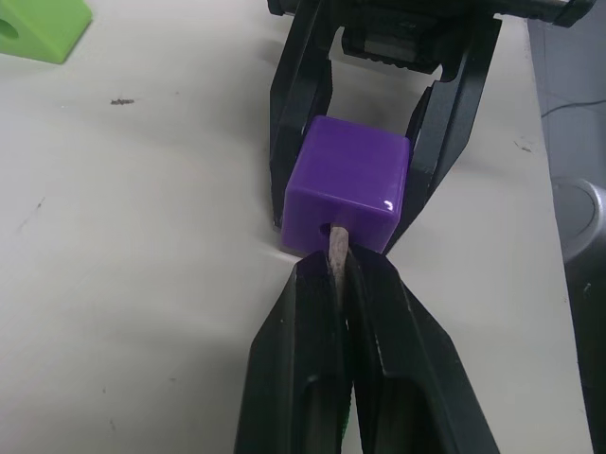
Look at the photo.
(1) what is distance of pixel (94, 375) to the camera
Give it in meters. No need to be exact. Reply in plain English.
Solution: Seen from the camera, pixel (94, 375) lies at a depth of 0.09 m.
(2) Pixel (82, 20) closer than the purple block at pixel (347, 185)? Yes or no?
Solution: no
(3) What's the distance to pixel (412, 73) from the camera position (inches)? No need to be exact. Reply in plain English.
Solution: The estimated depth of pixel (412, 73) from the camera is 6 in.
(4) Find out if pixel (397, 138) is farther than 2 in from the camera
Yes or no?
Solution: yes
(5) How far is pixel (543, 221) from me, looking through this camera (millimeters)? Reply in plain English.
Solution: From the lens, pixel (543, 221) is about 125 mm away.
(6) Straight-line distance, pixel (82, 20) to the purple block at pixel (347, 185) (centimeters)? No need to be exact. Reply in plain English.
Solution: Going straight from pixel (82, 20) to the purple block at pixel (347, 185) covers 12 cm.
